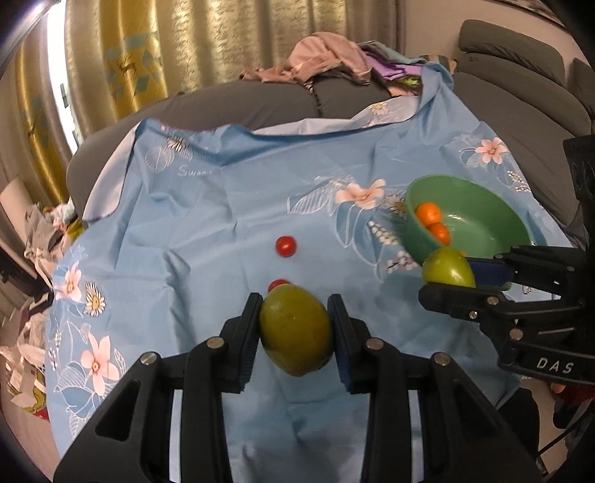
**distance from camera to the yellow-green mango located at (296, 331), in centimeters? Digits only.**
8.9

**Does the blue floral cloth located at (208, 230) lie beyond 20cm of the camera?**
yes

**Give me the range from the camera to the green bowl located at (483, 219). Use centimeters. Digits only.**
28.8

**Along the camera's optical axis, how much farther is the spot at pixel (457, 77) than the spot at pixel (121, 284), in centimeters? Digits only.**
32.6

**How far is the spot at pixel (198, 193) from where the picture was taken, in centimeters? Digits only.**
40.0

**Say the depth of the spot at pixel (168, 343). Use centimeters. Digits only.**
19.9

